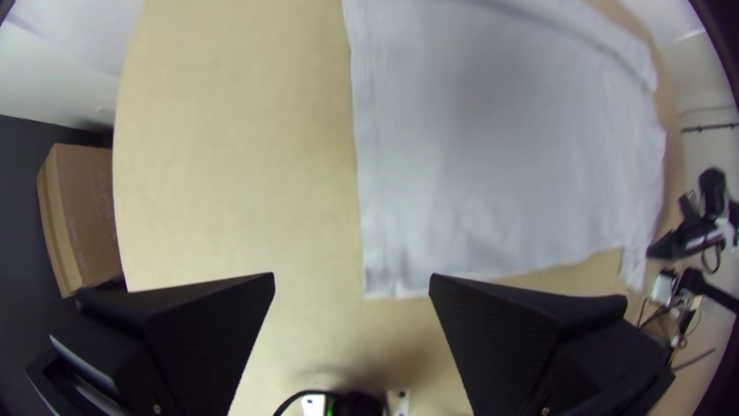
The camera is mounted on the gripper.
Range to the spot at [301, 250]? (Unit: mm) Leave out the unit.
223
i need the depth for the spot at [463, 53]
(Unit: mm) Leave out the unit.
215
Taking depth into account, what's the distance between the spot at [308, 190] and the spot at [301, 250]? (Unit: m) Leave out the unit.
0.052
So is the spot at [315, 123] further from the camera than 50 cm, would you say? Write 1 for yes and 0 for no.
0
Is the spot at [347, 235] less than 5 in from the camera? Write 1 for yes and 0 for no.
0
